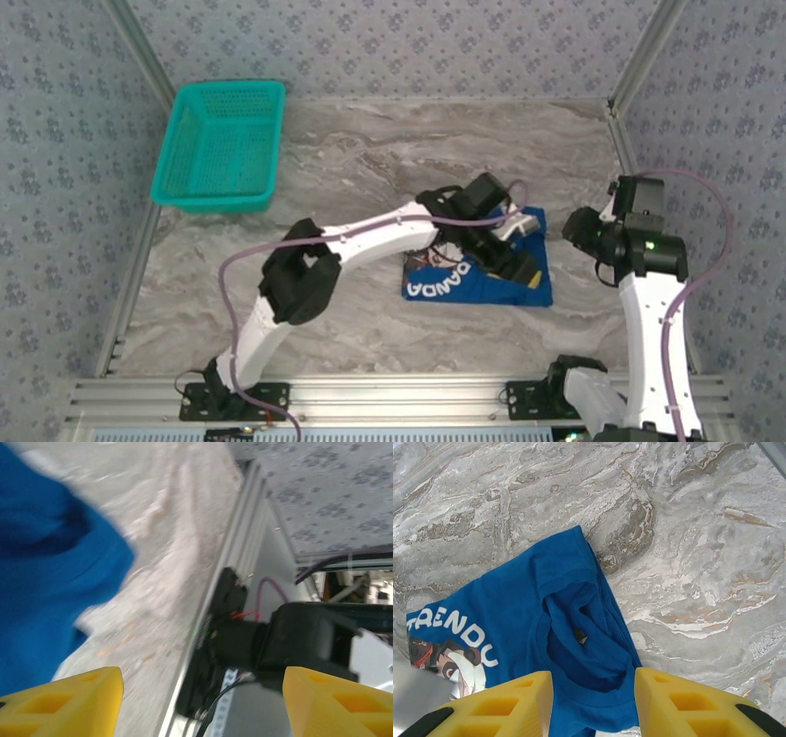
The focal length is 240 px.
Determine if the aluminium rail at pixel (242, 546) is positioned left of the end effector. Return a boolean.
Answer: False
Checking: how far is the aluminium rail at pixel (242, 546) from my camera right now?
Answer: 38.1 cm
